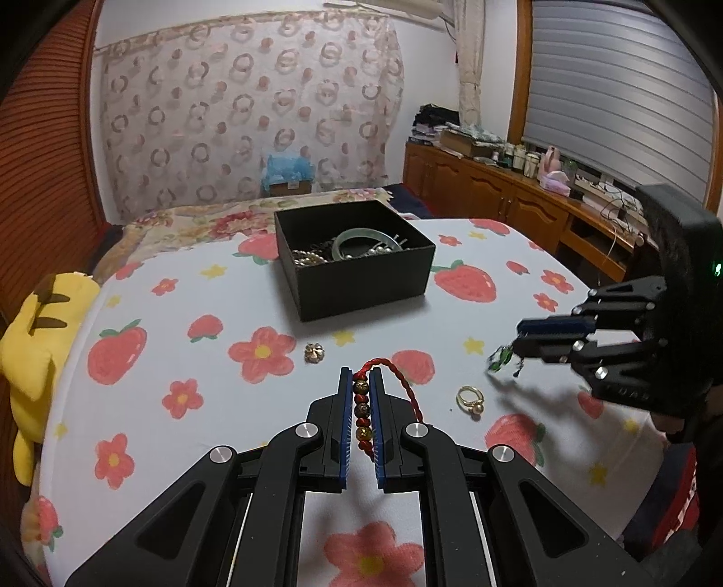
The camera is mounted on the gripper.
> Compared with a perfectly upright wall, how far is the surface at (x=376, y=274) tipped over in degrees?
around 1 degree
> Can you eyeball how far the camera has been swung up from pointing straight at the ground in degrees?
around 52 degrees
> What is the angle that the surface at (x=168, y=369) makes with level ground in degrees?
around 0 degrees
